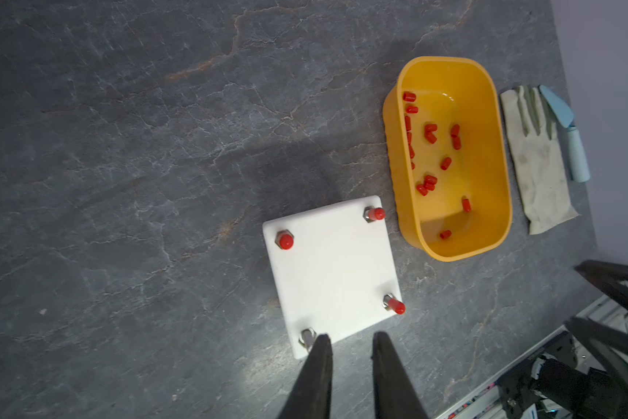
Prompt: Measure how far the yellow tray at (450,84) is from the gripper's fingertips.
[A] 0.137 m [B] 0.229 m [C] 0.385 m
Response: [C] 0.385 m

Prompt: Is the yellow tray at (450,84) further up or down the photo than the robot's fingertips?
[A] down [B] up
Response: [B] up

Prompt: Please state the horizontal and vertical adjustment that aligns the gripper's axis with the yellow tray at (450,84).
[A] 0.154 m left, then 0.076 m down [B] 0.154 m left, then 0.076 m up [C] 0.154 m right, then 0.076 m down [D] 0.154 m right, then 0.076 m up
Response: [D] 0.154 m right, then 0.076 m up

